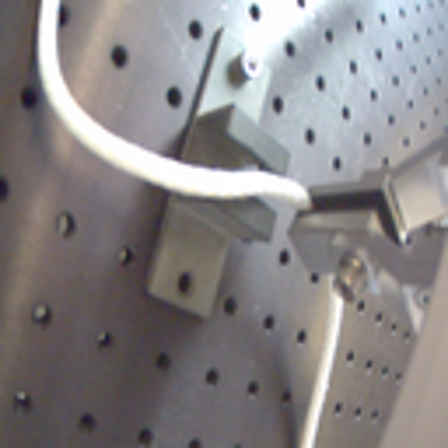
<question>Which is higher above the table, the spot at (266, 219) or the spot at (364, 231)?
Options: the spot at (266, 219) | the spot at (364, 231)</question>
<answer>the spot at (364, 231)</answer>
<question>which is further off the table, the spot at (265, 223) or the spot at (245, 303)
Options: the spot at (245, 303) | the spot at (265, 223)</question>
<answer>the spot at (265, 223)</answer>
